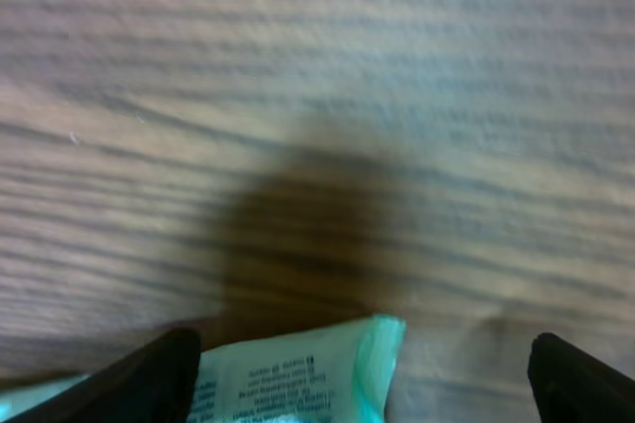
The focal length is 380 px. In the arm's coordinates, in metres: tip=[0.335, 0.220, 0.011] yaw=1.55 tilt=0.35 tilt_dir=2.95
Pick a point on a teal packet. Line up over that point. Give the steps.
Teal packet: at (308, 377)
Where the gripper would land: (362, 326)
Gap right in the image ≈ -0.015 m
Gap up in the image ≈ -0.011 m
Image right, in the arm's axes = (cos(yaw), sin(yaw)) = (cos(1.55), sin(1.55)) = (0.021, 1.000)
Image up, in the arm's axes = (-sin(yaw), cos(yaw)) = (-1.000, 0.021)
Move = gap right × image right + gap up × image up = -0.015 × (0.021, 1.000) + (-0.011) × (-1.000, 0.021) = (0.011, -0.015) m
Target = tip + move = (0.335, 0.220) + (0.011, -0.015) = (0.346, 0.205) m
Distance to move = √(0.011² + (-0.015)²) = 0.019 m
Lined up before moving (within 0.02 m)? 0.019 < 0.02, so yes
